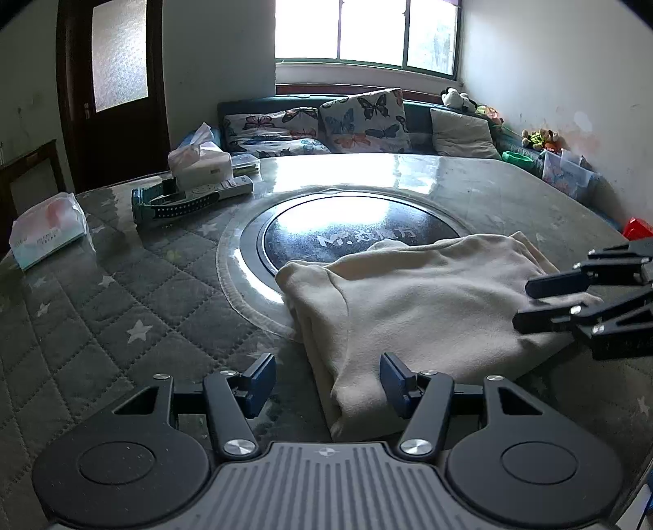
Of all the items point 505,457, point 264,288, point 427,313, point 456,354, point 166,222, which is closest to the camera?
point 505,457

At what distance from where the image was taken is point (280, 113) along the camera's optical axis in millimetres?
1711

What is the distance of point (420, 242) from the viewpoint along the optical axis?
1.066ft

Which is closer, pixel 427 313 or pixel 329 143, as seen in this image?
pixel 427 313

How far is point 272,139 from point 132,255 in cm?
161.6

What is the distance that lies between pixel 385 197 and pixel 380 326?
285 millimetres

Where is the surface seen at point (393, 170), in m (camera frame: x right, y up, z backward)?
(0.119, 0.213, -0.523)

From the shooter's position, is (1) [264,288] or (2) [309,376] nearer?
(2) [309,376]

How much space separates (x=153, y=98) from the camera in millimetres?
1648

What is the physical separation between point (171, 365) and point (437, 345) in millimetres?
175

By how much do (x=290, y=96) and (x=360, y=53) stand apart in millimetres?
1234

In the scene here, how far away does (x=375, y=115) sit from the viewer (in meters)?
1.83

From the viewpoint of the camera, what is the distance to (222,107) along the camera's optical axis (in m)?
1.65

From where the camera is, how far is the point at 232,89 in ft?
5.48

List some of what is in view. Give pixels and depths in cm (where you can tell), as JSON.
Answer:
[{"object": "round black glass plate", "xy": [347, 232]}, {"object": "cream garment", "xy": [416, 302], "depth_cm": 20.6}, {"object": "worktop", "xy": [123, 294], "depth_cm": 23.5}]

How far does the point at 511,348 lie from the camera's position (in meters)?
0.16

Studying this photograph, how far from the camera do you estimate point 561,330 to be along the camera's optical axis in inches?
5.87

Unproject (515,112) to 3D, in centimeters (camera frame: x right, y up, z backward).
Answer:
(171.6, 160.1, -205.4)
